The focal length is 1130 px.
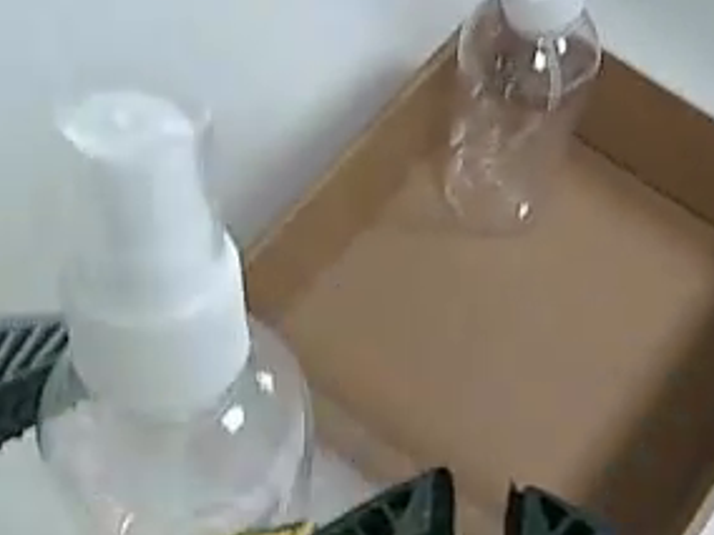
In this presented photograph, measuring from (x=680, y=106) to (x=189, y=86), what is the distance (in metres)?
0.18

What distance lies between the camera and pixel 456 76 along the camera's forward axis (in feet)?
1.37

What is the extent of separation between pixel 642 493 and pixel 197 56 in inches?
9.31

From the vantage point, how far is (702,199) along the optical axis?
424mm

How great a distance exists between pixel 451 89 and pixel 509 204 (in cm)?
4.7

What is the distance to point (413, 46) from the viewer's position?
0.47 meters

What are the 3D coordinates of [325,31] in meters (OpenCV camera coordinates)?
(-0.012, -0.094, 0.468)

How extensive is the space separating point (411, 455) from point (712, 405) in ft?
0.37

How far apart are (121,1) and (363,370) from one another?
177mm

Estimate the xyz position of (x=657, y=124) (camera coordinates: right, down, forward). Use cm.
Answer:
(11.0, -5.3, 41.1)

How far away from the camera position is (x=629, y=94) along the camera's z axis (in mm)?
410

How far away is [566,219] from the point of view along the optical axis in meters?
0.43

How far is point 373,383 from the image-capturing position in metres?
0.40

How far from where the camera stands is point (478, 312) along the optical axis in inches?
16.13

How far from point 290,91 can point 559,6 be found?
140 mm

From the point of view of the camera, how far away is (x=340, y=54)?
1.525 ft

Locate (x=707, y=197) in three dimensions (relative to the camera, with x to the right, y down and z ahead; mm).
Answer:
(133, -28, 421)

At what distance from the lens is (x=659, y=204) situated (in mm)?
434
